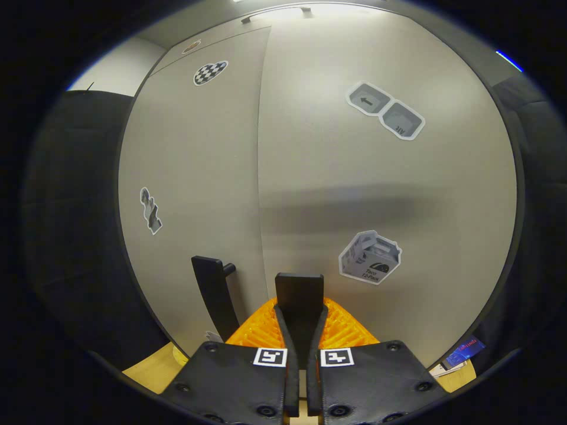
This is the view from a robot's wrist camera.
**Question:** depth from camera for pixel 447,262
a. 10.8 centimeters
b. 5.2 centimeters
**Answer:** a. 10.8 centimeters

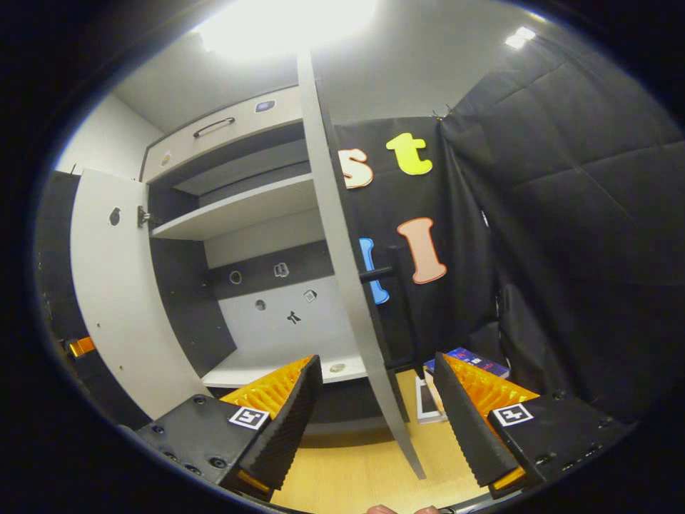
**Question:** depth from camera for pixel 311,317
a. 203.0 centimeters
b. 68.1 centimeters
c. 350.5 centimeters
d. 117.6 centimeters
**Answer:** b. 68.1 centimeters

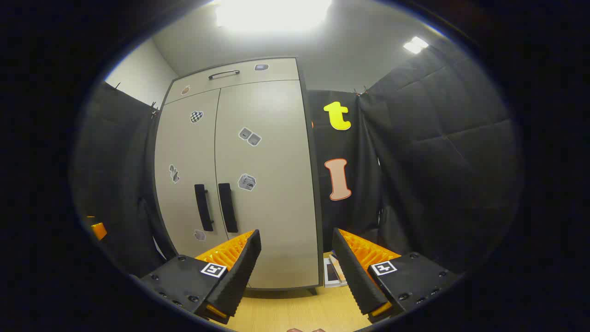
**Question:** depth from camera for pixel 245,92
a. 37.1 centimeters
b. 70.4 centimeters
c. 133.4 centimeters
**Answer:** a. 37.1 centimeters

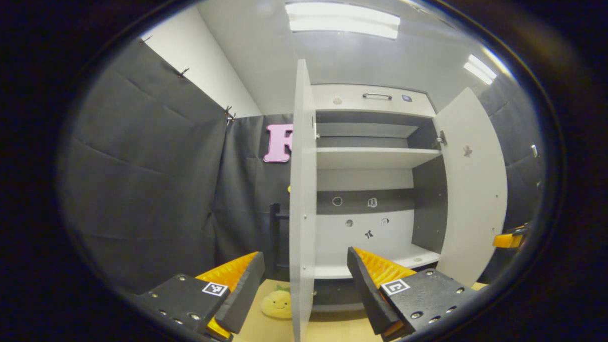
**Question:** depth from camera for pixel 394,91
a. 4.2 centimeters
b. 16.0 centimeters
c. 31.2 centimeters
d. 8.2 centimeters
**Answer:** c. 31.2 centimeters

